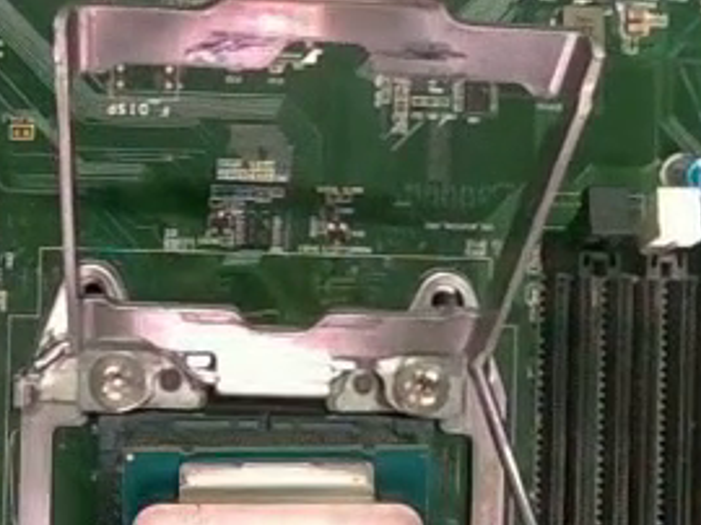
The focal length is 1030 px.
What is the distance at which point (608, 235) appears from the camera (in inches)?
6.05

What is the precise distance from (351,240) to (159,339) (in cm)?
3.4

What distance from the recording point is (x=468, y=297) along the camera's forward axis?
6.62 inches

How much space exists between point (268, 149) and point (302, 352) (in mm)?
32

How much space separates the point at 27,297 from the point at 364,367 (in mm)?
54

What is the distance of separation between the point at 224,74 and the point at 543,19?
0.05 meters

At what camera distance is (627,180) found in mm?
173

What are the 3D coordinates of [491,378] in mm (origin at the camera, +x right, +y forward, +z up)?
(22, 170, -18)

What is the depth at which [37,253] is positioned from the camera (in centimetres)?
15.7

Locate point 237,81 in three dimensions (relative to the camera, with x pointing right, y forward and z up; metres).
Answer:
(-0.018, 0.161, 0.029)

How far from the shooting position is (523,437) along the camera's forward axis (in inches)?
6.72

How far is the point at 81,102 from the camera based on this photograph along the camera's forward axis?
15.6 centimetres

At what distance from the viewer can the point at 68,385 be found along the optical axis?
0.16 meters

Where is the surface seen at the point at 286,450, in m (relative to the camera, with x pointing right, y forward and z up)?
(-0.010, 0.156, -0.028)

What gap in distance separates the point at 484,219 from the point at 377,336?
0.03m

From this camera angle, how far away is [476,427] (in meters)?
0.17

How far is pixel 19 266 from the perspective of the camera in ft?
0.51

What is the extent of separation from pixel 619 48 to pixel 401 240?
4.8cm
